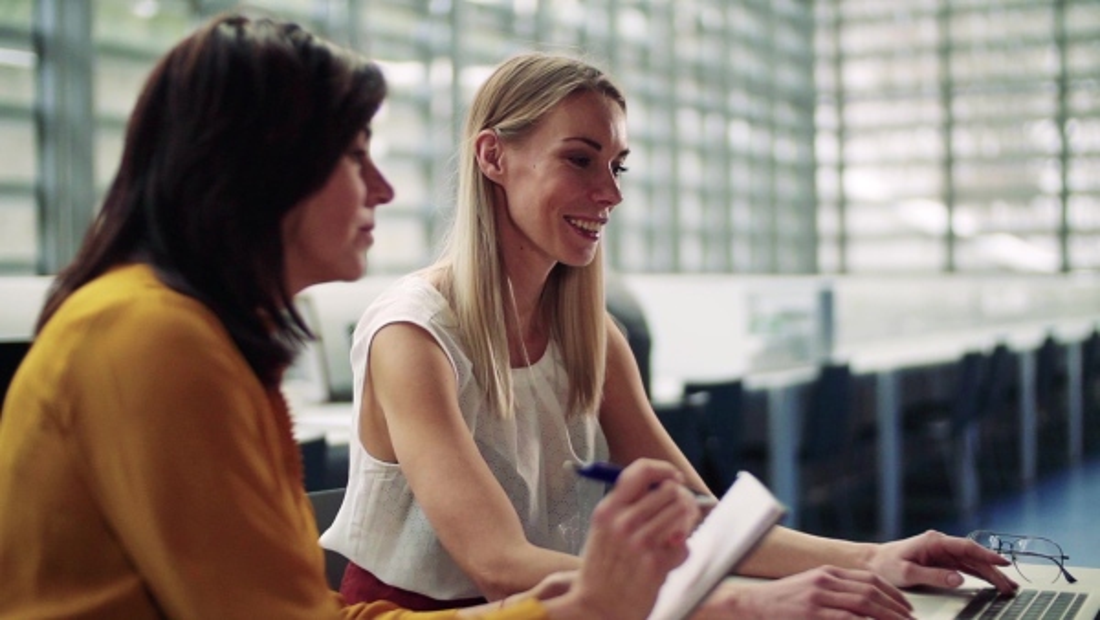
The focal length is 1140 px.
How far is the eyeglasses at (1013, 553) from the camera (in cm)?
132.1
